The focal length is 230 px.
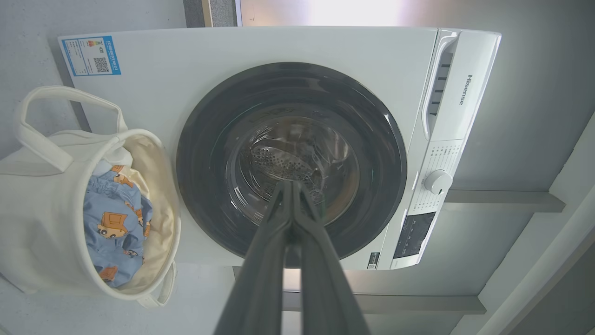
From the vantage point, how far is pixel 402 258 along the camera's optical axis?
2.169ft

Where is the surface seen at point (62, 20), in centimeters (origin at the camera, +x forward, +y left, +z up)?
(44.4, 48.2, 29.1)

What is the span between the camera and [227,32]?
0.40 m

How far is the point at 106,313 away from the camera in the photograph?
1.890 ft

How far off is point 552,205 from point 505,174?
37.3 centimetres

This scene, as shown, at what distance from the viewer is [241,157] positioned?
52.8 centimetres

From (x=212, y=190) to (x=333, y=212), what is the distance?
0.30 metres

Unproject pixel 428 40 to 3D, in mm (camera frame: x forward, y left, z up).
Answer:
(376, -221, 201)

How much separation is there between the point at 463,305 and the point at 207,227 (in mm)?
2380

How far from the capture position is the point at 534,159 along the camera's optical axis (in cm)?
140.5

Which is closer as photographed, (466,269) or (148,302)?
(148,302)

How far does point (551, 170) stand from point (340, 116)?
1897 mm

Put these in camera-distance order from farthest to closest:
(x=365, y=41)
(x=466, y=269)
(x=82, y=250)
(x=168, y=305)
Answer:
(x=466, y=269)
(x=168, y=305)
(x=365, y=41)
(x=82, y=250)

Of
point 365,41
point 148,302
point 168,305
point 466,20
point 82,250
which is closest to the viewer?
point 82,250

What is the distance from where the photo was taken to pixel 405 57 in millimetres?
390

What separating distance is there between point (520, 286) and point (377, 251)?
1858 millimetres

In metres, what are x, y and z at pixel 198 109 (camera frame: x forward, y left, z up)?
(0.429, 0.182, 0.096)

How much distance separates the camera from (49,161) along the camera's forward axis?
28.1 cm

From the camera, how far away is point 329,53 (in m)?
0.41

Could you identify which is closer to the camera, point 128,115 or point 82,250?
point 82,250

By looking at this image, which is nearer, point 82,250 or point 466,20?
point 82,250

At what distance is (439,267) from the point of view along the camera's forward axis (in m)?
1.76

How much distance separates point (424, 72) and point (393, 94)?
6.2 centimetres
